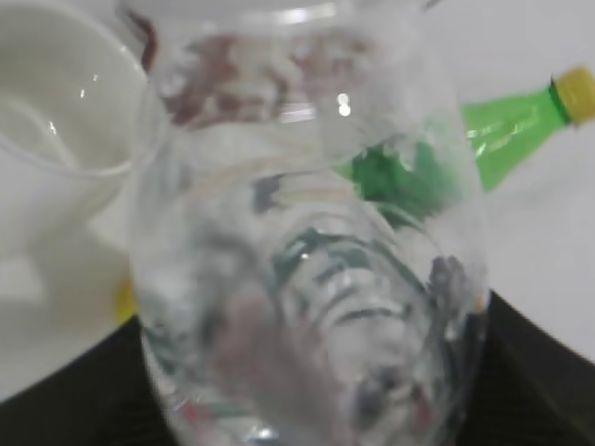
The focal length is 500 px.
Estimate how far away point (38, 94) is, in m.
0.262
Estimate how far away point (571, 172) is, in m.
0.380
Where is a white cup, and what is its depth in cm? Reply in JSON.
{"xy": [48, 102], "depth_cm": 26.5}
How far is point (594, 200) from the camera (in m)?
0.375
